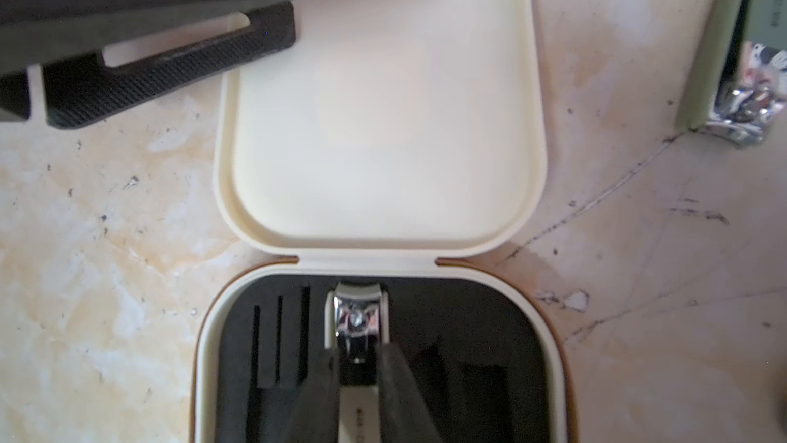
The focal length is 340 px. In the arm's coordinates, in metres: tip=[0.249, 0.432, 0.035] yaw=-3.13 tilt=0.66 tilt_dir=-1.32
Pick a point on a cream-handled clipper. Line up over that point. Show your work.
Cream-handled clipper: at (359, 323)
Where the gripper would land: (356, 374)
Offset right in the picture ≈ 0.001 m
Offset up in the picture ≈ 0.013 m
Picture right, in the arm's axes = (cos(yaw), sin(yaw)) = (cos(-3.13), sin(-3.13)) = (-1.000, -0.012)
Picture up, in the arm's axes = (-sin(yaw), cos(yaw)) = (0.012, -1.000)
Move = offset right * picture right + offset up * picture up = 0.001 * (-1.000, -0.012) + 0.013 * (0.012, -1.000) = (-0.001, -0.013) m
Target = tip + move = (0.249, 0.432) + (-0.001, -0.013) = (0.248, 0.419) m
Length of the move = sqrt((-0.001)^2 + (-0.013)^2) = 0.013 m
Lined up already (within 0.02 m)? 0.013 < 0.02, so yes
